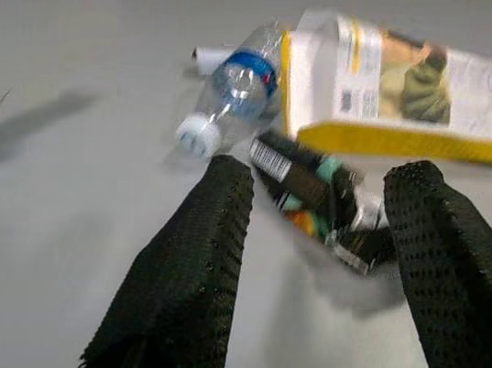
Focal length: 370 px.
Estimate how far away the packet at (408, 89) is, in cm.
27.3
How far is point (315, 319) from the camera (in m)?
0.170
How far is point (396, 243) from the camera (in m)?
0.096
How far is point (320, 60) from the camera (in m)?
0.278
